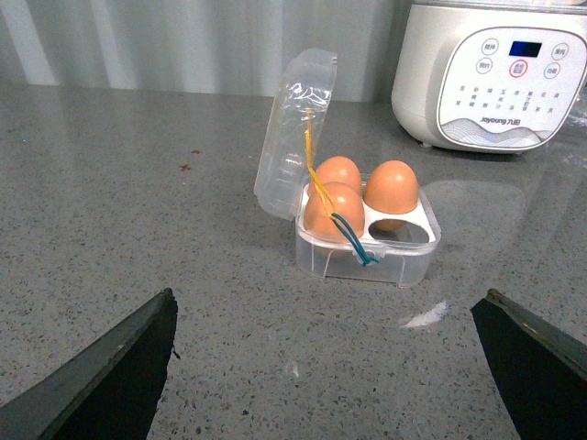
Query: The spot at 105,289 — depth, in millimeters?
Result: 241 millimeters
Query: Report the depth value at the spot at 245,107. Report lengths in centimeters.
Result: 63 centimeters
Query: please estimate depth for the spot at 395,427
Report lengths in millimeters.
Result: 173 millimeters
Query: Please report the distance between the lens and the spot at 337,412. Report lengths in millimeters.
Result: 178 millimeters
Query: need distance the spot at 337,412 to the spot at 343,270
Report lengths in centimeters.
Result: 10 centimeters
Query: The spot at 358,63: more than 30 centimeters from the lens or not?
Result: Yep
